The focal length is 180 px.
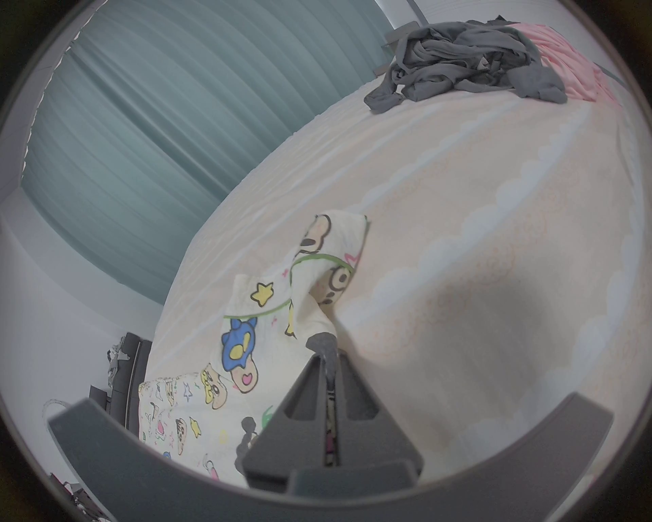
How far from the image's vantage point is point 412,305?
76mm

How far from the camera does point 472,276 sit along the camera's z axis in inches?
2.54

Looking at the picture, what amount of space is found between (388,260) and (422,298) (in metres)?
0.029

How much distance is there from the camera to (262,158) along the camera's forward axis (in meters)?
1.037

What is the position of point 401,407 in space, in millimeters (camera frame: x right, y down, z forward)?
(31, 59, 55)

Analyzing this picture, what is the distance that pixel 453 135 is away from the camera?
0.114 metres

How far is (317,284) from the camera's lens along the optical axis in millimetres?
96

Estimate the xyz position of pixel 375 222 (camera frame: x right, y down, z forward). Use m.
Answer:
(0.034, -0.027, 0.117)

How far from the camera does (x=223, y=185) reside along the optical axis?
3.509 ft

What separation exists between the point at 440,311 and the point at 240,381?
0.427 feet

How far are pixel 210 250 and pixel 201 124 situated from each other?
1.024 m

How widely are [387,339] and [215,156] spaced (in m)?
1.351

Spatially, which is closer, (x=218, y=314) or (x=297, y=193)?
(x=218, y=314)

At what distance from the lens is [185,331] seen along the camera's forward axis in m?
0.234

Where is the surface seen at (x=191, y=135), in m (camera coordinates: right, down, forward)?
(-0.851, -0.800, 0.794)

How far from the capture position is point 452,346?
0.057 meters

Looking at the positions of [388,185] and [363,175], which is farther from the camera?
[363,175]

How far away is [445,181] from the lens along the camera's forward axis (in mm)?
98

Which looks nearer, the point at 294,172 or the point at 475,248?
the point at 475,248

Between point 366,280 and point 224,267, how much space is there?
23.5 cm

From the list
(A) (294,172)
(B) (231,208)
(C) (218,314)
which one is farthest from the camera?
(B) (231,208)

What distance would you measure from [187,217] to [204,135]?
63.2 cm

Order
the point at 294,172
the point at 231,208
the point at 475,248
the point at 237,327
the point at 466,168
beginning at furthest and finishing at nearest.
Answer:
the point at 231,208 > the point at 294,172 > the point at 237,327 > the point at 466,168 > the point at 475,248
